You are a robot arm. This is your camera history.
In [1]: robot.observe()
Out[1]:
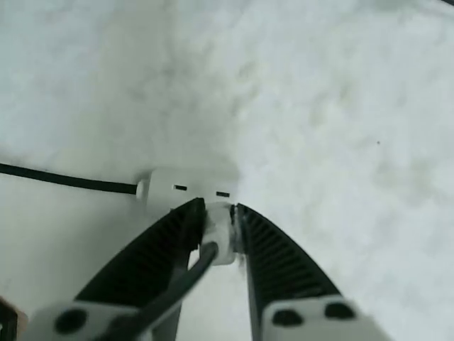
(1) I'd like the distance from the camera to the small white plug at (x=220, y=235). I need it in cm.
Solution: Seen from the camera, the small white plug at (x=220, y=235) lies at a depth of 12.0 cm.
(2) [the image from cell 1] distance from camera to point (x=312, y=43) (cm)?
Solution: The estimated depth of point (x=312, y=43) from the camera is 18.1 cm.
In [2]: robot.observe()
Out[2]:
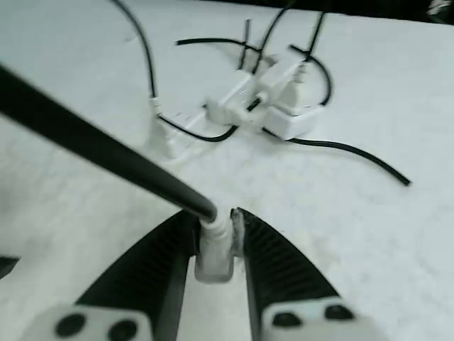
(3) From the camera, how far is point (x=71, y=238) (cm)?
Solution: The z-distance from the camera to point (x=71, y=238) is 25.0 cm.
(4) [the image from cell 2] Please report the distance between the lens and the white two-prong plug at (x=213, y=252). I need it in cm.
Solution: The white two-prong plug at (x=213, y=252) has a depth from the camera of 12.2 cm.
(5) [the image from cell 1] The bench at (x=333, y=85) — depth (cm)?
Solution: Relative to the camera, the bench at (x=333, y=85) sits at a depth of 17.8 cm.
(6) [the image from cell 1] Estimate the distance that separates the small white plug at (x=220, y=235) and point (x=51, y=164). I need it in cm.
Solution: Point (x=51, y=164) lies at a distance from the small white plug at (x=220, y=235) of about 12.3 cm.
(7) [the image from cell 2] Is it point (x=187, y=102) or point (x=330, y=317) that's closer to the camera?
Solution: Between point (x=187, y=102) and point (x=330, y=317), the one more in the foreground is point (x=330, y=317).
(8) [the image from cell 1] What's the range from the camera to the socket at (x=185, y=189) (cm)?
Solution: Seen from the camera, the socket at (x=185, y=189) lies at a depth of 18.0 cm.
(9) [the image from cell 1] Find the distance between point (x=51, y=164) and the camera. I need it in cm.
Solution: Looking through the camera, point (x=51, y=164) is about 18.5 cm away.
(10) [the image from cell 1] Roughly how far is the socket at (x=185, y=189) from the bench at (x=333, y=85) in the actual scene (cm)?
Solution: The real-world distance between the socket at (x=185, y=189) and the bench at (x=333, y=85) is approximately 10.1 cm.
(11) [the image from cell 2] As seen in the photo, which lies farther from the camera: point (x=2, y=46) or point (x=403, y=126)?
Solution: Between point (x=2, y=46) and point (x=403, y=126), the more distant from the lens is point (x=2, y=46).
